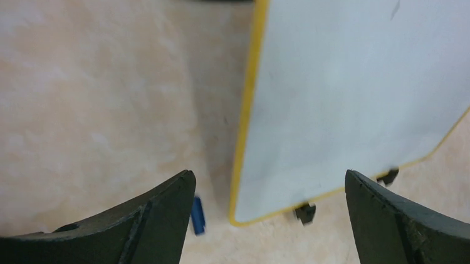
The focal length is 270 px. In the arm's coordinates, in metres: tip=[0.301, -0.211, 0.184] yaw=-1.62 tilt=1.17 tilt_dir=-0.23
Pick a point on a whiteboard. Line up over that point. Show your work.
Whiteboard: pixel (375, 64)
Spot straight below the gripper: (210, 196)
Error right in the picture ≈ 0.091 m
Error up in the picture ≈ 0.094 m
Picture right, in the arm's axes = (cos(yaw), sin(yaw)) = (cos(-1.62), sin(-1.62)) = (-0.049, -0.999)
Picture up, in the arm's axes = (-sin(yaw), cos(yaw)) = (0.999, -0.049)
Move = error right × picture right + error up × picture up = 0.091 × (-0.049, -0.999) + 0.094 × (0.999, -0.049) = (0.089, -0.096) m
Goal = tip + move = (0.301, -0.211) + (0.089, -0.096) = (0.390, -0.307) m
Distance to move = √(0.089² + (-0.096)²) = 0.131 m
Lined up already (within 0.02 m)? 0.131 ≥ 0.02, so no
